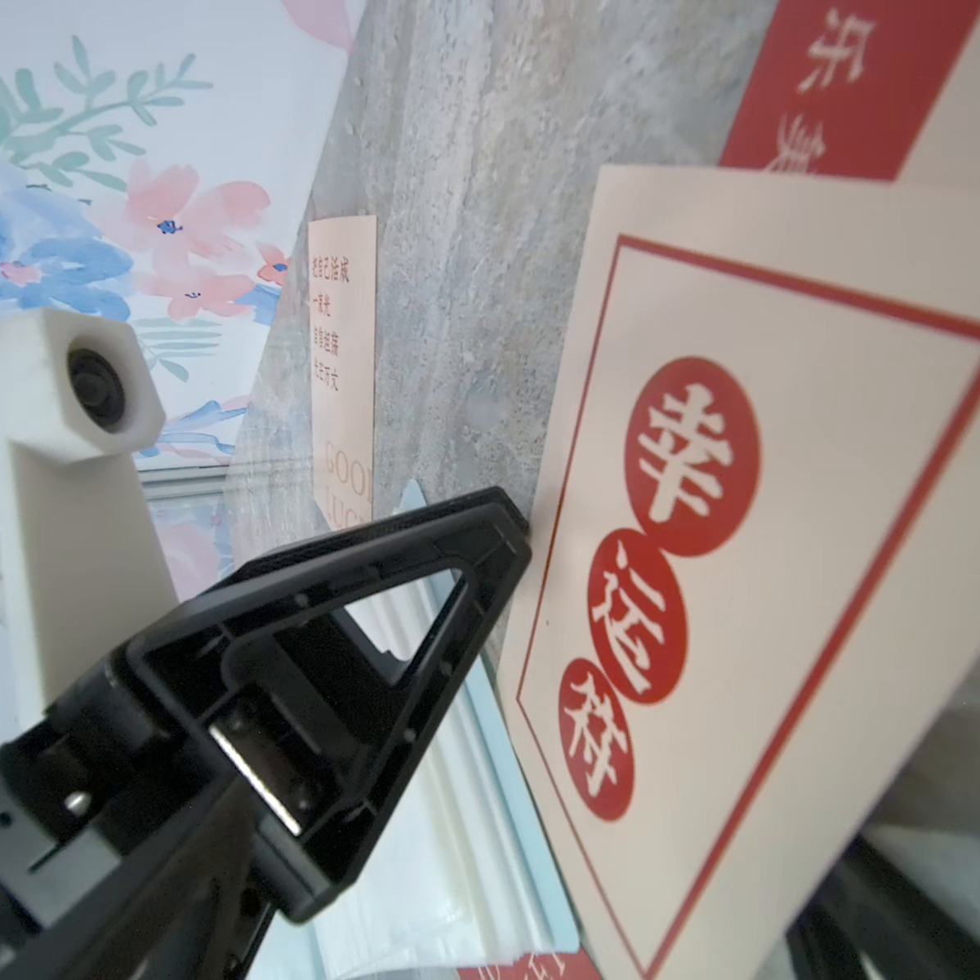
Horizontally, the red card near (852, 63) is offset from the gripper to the right.
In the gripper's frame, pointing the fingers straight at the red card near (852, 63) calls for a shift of 47 mm to the right and 104 mm up.
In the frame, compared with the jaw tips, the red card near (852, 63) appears higher.
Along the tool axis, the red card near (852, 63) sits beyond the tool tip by 32 mm.
